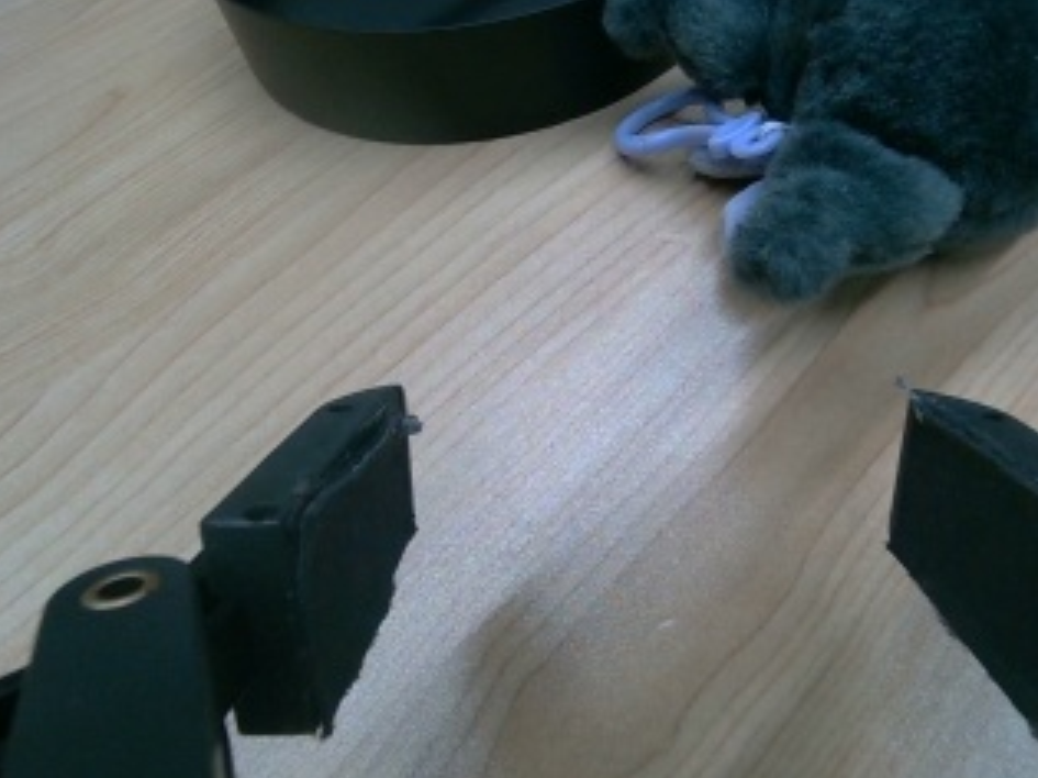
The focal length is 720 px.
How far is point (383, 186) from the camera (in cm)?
18.0
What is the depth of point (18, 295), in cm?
17.1
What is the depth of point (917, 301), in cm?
14.5
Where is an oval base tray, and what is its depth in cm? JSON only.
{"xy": [413, 60], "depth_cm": 16.8}
